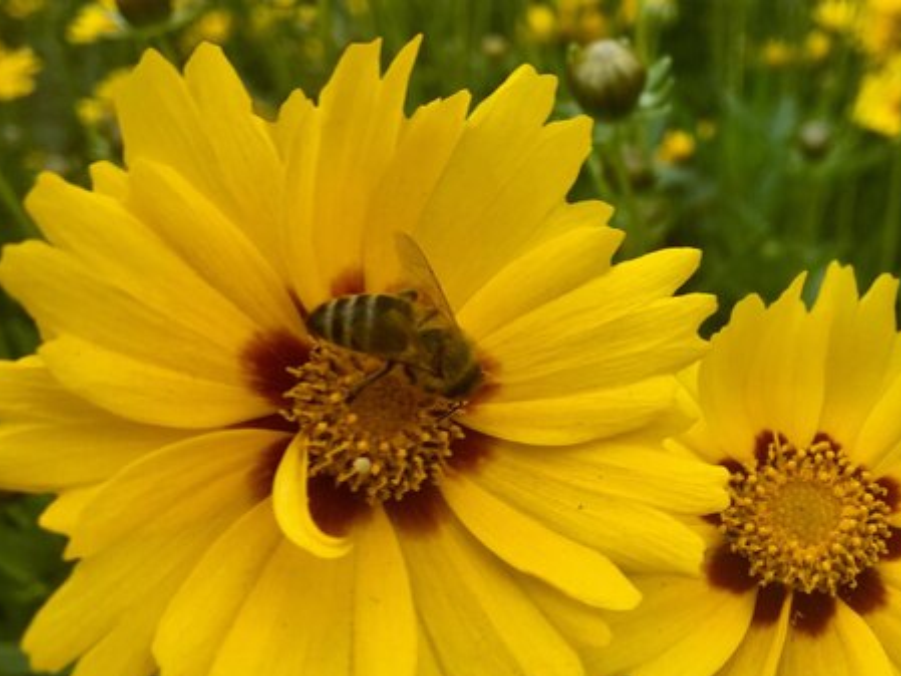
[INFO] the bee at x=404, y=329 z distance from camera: 152 millimeters
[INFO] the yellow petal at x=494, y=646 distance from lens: 150 millimeters
